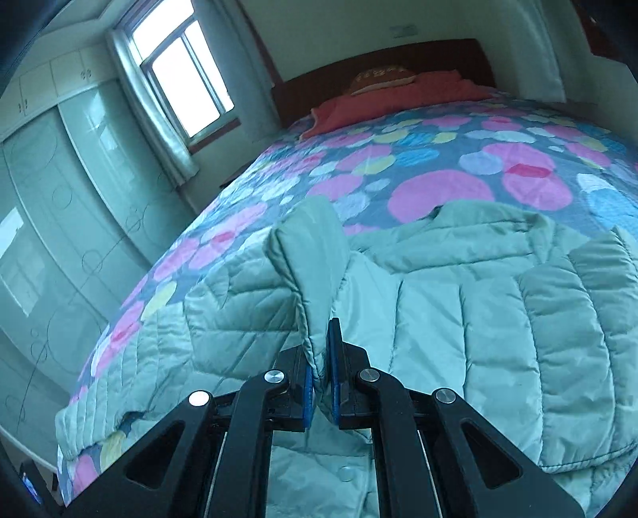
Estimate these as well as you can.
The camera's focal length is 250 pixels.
What's the camera depth reading for the pillow near <383, 80>? Reply in plain English.
=> Looks like 906mm.
Roughly how far is the spot at <487, 382> from the spot at <200, 209> in the actual scene? Reply in plain English.
=> approx 2607mm
the camera and the spot at <404, 208> less than 400mm apart?
=> Yes.
how far away is the spot at <501, 312> from the camera in this shot
Reply in plain English.
=> About 149mm from the camera.
ok so the spot at <486, 224> and the spot at <152, 342>, which one is further away from the camera in this shot
Reply in plain English.
=> The spot at <152, 342>, by depth.
Estimate how far from the lens the spot at <200, 209> is. Reply in plain English.
=> That's 2240mm.
Along the viewing direction, how far away is the spot at <459, 146>? Reply in plain English.
=> About 405mm.
